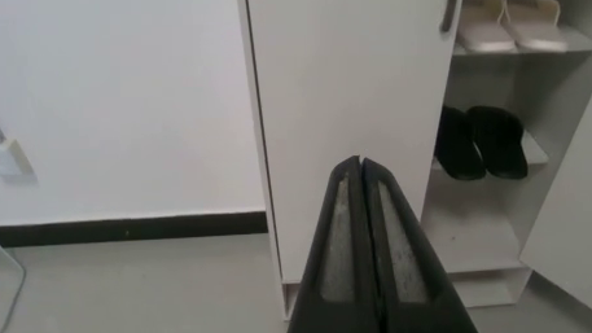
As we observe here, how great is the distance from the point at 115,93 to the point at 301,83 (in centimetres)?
54.6

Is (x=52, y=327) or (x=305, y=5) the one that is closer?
(x=305, y=5)

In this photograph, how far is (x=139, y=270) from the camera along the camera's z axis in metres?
1.17

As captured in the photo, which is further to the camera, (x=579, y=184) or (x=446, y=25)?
(x=579, y=184)

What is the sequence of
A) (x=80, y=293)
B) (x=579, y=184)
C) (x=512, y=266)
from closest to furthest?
(x=579, y=184), (x=512, y=266), (x=80, y=293)

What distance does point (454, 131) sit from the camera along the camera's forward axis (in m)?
0.87

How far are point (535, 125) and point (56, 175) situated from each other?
1.15 m

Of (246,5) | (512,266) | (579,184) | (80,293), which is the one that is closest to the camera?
(246,5)

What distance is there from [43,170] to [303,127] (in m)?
0.78

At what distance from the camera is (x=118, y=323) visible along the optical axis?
3.435ft

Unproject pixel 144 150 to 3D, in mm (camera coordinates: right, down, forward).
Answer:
(-374, -37, 1074)

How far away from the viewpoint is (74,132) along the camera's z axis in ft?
3.40

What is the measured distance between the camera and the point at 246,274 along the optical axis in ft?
3.73

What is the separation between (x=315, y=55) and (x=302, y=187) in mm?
243

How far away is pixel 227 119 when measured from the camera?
1025mm

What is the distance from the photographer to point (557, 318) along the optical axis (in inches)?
38.81

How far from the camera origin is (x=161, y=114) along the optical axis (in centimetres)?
101.3

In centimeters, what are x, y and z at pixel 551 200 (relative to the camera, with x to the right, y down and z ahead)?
(50.4, 6.6, 79.8)

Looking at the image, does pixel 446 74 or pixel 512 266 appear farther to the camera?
pixel 512 266

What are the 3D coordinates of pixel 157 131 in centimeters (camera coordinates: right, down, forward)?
(-33.1, -8.2, 104.2)

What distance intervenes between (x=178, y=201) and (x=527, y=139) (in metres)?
0.88

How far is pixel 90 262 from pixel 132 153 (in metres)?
0.36

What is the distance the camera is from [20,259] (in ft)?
3.99
